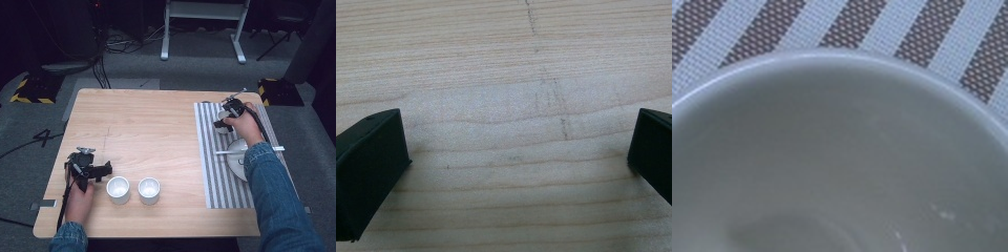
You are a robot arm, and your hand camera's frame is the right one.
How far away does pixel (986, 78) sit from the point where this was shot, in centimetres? 17.5
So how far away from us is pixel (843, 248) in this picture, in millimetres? 98
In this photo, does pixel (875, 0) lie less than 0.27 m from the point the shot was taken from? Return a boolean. True
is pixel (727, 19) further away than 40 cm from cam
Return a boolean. False
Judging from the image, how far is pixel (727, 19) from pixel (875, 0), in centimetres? 5.1
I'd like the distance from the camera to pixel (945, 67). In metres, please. 0.173
